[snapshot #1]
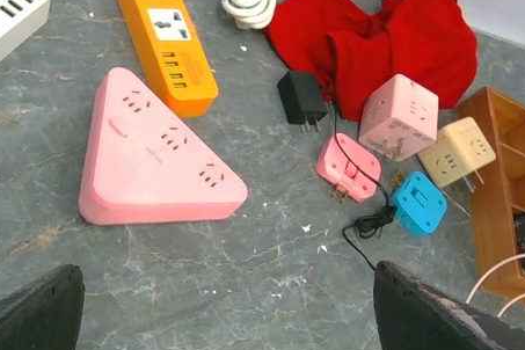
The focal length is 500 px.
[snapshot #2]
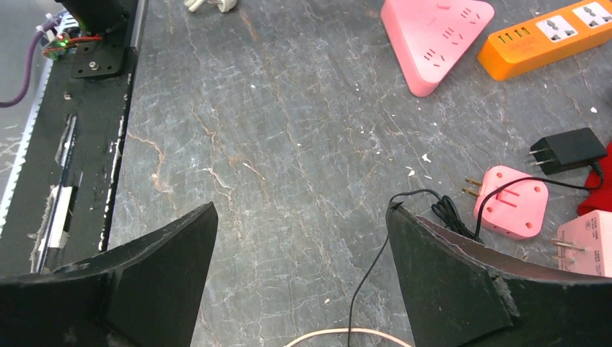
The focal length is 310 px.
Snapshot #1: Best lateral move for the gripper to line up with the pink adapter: left.
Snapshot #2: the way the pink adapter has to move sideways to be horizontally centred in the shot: left.
